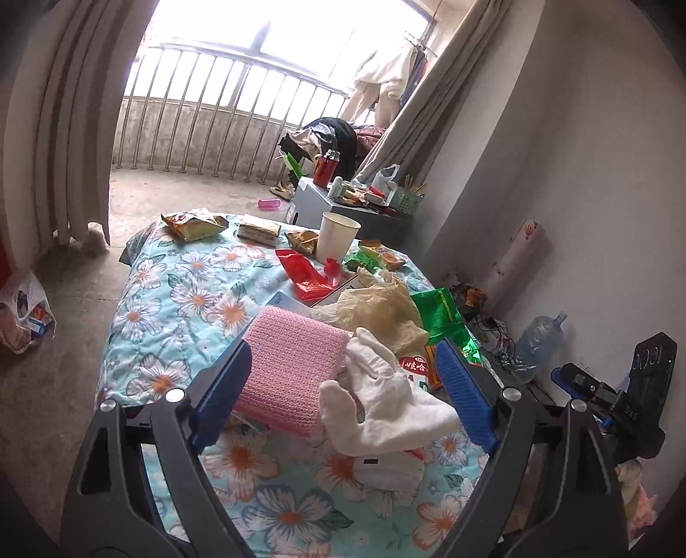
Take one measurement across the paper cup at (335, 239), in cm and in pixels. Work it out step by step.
Actual span ≈ 5.8 cm
Edge pixels: (319, 236), (351, 242)
Apparent span = sqrt((351 - 319)^2 + (242 - 236)^2) = 33 px
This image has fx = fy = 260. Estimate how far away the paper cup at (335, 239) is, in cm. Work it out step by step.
Distance = focal length * actual span / apparent span = 260 * 5.8 / 33 = 45.7 cm
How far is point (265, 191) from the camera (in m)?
2.097
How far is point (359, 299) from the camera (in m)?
0.299
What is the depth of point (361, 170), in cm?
145.2
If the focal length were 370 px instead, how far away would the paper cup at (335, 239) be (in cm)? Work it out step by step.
Distance = focal length * actual span / apparent span = 370 * 5.8 / 33 = 65.0 cm
